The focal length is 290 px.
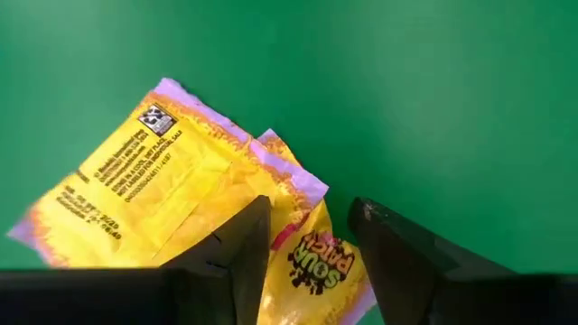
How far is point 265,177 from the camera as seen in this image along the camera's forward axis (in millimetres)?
111

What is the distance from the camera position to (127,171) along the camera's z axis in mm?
112

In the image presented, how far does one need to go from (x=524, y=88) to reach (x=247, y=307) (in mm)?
110

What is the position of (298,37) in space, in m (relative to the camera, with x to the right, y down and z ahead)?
(0.004, -0.045, 0.107)

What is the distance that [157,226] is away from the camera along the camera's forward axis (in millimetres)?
109

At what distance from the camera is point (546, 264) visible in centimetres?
10.0

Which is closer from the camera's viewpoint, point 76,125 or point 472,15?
point 472,15

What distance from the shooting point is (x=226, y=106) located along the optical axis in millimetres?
113

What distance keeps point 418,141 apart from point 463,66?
2.9 centimetres

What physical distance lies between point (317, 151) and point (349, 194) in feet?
0.07

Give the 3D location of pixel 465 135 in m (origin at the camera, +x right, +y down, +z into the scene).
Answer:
(0.061, -0.008, 0.100)

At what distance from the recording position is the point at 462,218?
0.338 ft

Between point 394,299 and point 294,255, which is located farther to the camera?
point 294,255

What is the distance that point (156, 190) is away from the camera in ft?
0.36

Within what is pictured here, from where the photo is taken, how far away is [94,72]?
0.12 metres

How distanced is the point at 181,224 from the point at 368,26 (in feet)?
0.32

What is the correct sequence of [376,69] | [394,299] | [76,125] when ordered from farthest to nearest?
[76,125] → [376,69] → [394,299]

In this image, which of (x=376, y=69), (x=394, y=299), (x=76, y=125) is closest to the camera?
(x=394, y=299)

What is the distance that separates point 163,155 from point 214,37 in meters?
0.05

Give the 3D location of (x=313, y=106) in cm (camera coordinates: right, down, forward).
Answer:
(1.0, -2.0, 10.8)

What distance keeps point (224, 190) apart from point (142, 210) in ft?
0.10

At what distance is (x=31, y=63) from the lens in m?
0.12

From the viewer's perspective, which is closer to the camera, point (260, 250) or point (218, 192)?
point (260, 250)
